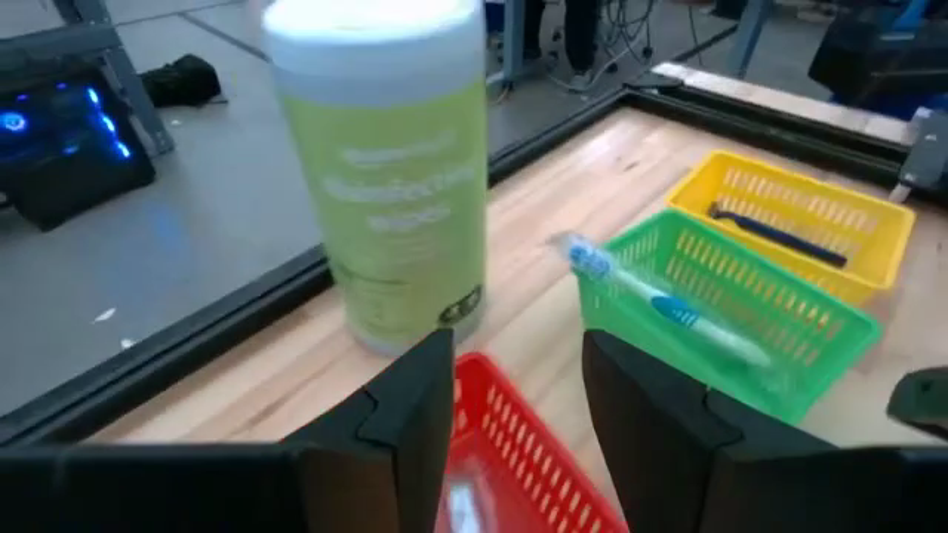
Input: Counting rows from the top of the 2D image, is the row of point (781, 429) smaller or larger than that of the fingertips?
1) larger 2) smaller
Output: 1
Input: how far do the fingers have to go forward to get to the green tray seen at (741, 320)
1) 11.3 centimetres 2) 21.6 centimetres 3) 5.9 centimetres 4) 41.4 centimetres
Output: 2
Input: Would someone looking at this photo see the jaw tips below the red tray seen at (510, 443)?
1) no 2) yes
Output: 1
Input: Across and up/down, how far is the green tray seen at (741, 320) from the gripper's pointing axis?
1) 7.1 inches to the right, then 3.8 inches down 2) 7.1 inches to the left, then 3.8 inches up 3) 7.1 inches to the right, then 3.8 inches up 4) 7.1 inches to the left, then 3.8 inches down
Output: 1
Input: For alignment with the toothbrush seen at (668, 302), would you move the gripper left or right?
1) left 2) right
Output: 2
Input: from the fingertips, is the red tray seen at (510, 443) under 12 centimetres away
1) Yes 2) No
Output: 2
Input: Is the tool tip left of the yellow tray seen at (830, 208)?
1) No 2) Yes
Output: 2
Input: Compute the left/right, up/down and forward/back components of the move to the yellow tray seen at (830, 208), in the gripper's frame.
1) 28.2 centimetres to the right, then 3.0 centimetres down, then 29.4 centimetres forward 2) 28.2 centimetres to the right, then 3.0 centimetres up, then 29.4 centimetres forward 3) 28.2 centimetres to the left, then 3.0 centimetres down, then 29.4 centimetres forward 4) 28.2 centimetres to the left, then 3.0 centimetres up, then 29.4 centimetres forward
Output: 1
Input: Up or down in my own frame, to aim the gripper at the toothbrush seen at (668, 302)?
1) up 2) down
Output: 2
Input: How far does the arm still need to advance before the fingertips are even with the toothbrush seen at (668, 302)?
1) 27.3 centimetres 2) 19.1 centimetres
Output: 2
